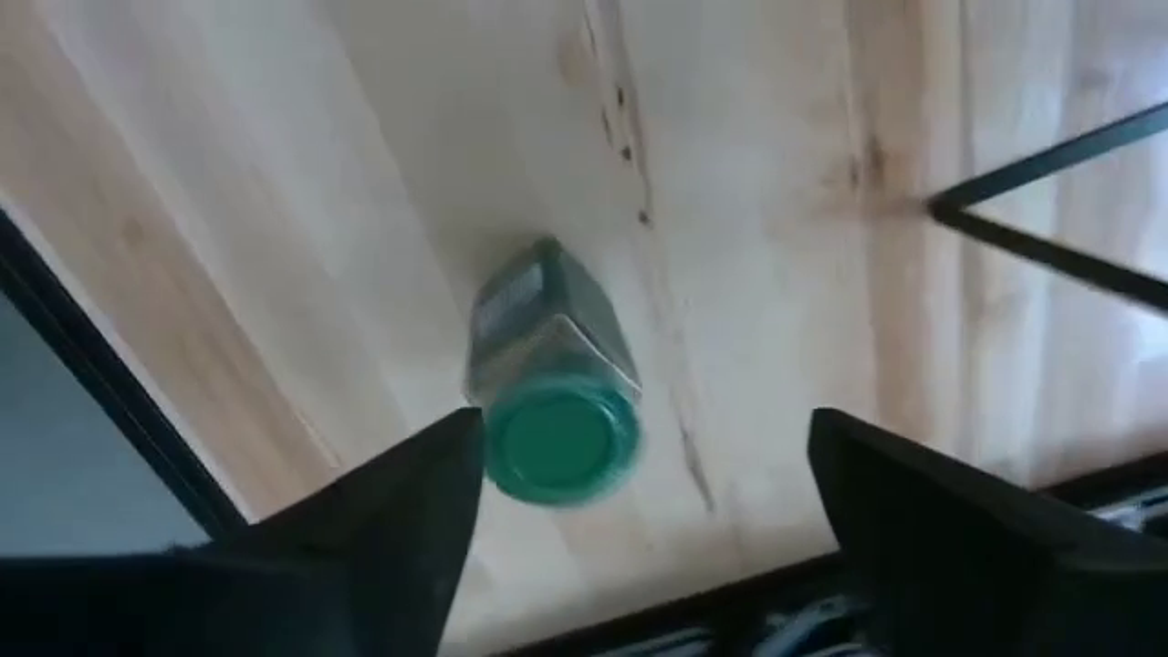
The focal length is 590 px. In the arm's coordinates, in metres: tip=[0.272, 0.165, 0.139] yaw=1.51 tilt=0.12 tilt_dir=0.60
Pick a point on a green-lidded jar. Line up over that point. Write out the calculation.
Green-lidded jar: pixel (546, 387)
Spot straight below the gripper: (594, 219)
Gap right in the image ≈ -0.020 m
Gap up in the image ≈ -0.014 m
Image right, in the arm's axes = (cos(yaw), sin(yaw)) = (cos(1.51), sin(1.51)) = (0.061, 0.998)
Image up, in the arm's axes = (-sin(yaw), cos(yaw)) = (-0.998, 0.061)
Move = gap right × image right + gap up × image up = -0.020 × (0.061, 0.998) + (-0.014) × (-0.998, 0.061) = (0.013, -0.021) m
Target = tip + move = (0.272, 0.165) + (0.013, -0.021) = (0.285, 0.144) m
Distance to move = √(0.013² + (-0.021)²) = 0.025 m
Lined up before moving (within 0.02 m)? 0.025 ≥ 0.02, so no
